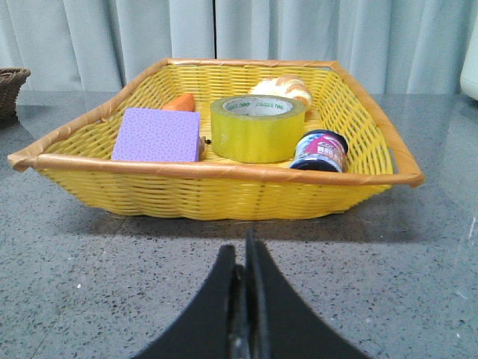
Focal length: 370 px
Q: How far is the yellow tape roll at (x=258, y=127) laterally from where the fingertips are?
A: Compared with the fingertips, the yellow tape roll at (x=258, y=127) sits off to the side by 18 millimetres right.
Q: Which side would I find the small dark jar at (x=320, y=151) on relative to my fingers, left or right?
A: To reach the small dark jar at (x=320, y=151), the hand has to go right.
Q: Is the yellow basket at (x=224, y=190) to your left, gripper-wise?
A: Yes.
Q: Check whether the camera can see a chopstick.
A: No.
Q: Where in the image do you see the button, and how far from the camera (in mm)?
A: This image doesn't seem to have a button in it.
